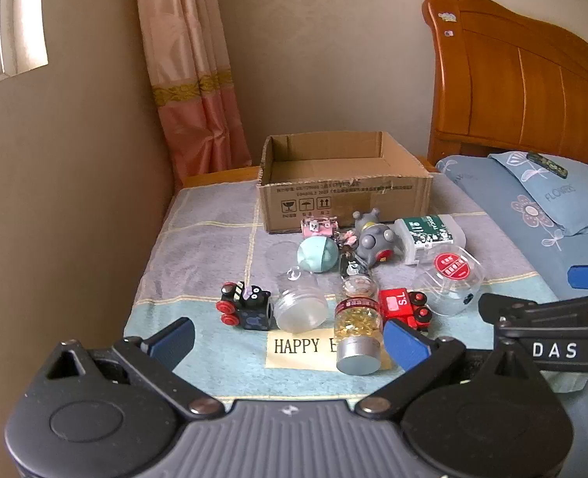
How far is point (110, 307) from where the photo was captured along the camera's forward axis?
0.561m

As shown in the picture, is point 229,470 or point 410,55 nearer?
point 229,470

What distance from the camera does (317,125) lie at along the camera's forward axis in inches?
41.75

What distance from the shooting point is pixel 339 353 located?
233 mm

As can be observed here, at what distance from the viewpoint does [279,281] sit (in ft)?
1.145

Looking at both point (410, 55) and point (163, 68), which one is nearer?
point (163, 68)

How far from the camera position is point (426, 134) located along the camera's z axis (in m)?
1.043

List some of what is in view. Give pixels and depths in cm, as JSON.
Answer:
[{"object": "grey mouse toy", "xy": [373, 239], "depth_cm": 34.6}, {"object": "black toy train", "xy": [246, 306], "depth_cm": 27.4}, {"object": "empty cardboard box", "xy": [344, 185], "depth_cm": 38.2}, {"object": "cloth-covered table", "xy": [200, 232], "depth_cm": 43.3}, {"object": "yellow card reading HAPPY", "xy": [297, 347], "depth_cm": 27.4}, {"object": "teal case", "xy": [317, 253], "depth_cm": 35.3}]

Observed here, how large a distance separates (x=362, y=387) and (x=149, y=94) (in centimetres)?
86.9

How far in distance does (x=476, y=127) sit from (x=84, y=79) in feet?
3.772

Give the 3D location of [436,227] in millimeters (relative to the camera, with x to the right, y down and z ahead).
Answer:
(184, -16, 344)

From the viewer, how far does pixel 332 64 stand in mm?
912

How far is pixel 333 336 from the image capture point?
11.09 inches

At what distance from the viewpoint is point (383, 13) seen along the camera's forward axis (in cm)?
77.1

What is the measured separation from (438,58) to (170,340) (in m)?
1.054

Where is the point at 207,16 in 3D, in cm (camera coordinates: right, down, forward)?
(-23.8, -62.7, 60.9)

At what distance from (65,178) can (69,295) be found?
0.231 m

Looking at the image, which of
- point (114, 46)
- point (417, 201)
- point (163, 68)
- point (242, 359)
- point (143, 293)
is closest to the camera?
point (242, 359)
